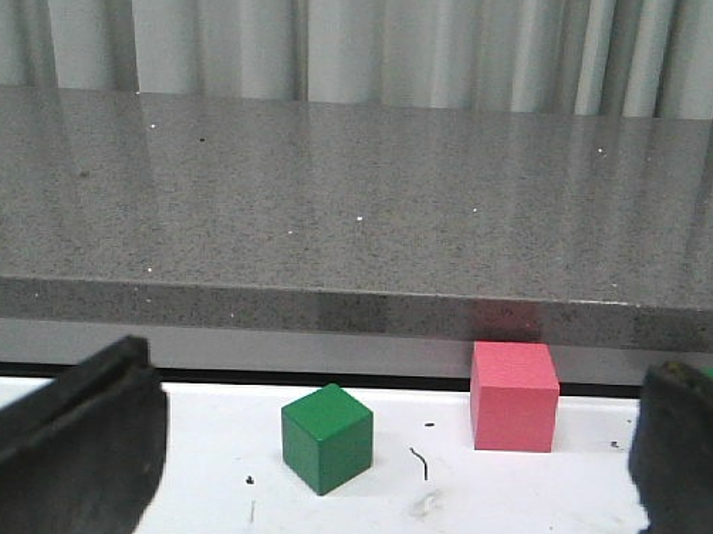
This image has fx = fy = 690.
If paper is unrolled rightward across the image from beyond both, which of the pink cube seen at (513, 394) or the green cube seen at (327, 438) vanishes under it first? The green cube
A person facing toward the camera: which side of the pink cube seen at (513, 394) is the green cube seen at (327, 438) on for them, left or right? Right
